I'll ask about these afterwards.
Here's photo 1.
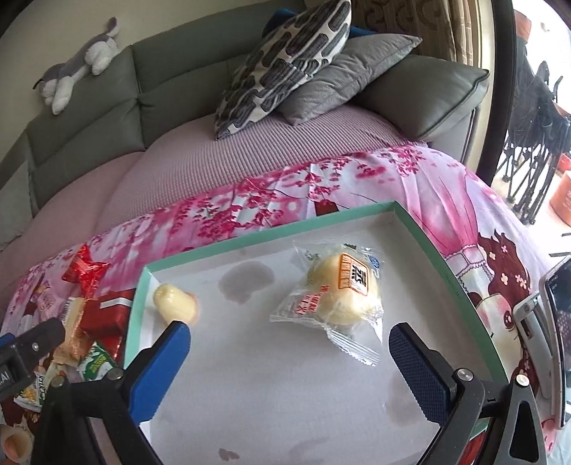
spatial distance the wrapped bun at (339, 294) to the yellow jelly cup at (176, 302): 14 centimeters.
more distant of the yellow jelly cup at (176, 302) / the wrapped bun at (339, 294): The yellow jelly cup.
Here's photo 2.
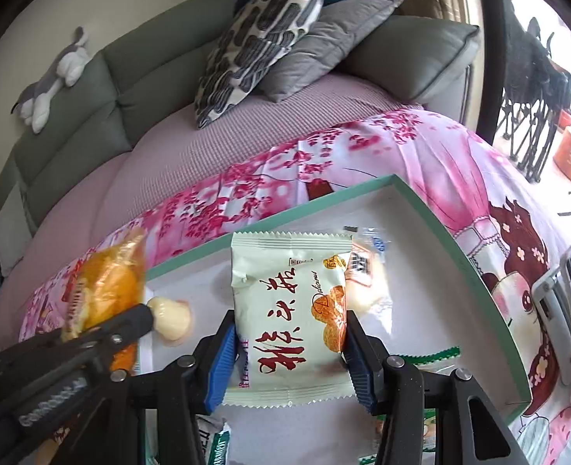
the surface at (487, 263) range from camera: 15 centimeters.
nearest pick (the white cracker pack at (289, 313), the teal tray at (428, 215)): The white cracker pack.
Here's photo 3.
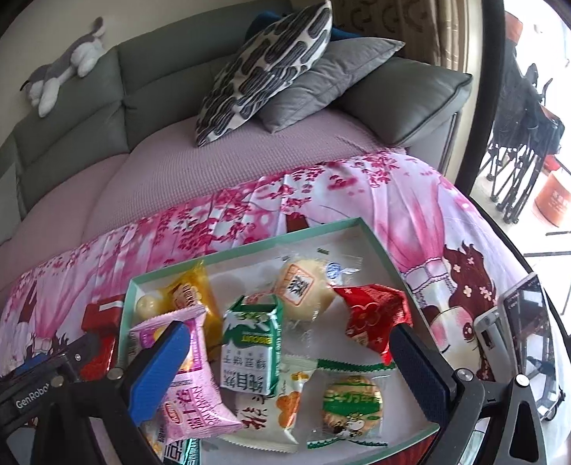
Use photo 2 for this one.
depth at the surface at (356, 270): 14 centimeters.
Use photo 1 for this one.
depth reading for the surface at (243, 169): 40 centimeters.
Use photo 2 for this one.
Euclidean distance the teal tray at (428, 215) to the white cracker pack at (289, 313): 15 centimeters.
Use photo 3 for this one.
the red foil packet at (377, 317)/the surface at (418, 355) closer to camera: The surface at (418, 355).
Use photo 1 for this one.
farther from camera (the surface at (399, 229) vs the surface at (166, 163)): The surface at (166, 163).
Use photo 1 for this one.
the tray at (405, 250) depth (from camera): 22 centimeters.
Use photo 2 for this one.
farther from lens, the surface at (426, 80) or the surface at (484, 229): The surface at (426, 80).
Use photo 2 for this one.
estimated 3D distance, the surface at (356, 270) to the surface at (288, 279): 5 centimeters.
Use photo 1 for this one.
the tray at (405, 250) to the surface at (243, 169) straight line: 29 centimeters.
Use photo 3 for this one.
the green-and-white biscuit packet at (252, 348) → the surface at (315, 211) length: 22 centimeters.
